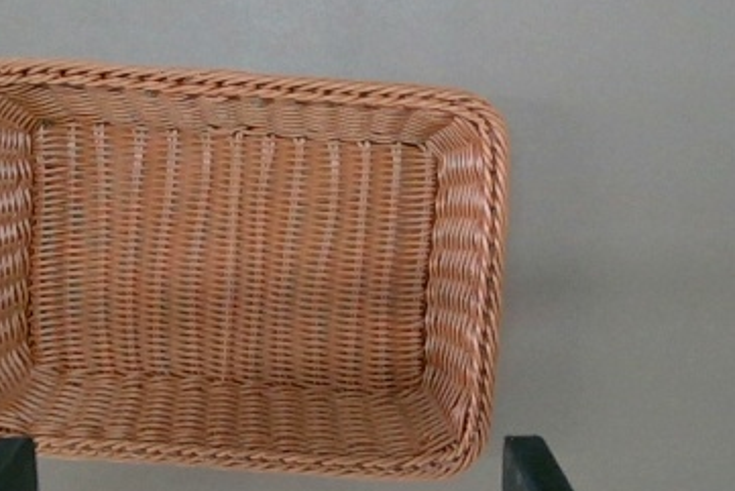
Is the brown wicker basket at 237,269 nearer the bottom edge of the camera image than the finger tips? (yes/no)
no

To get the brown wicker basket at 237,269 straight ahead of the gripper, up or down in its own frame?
down

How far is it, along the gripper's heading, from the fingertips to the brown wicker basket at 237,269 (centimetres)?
37.3 centimetres

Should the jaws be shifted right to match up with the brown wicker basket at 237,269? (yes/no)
no

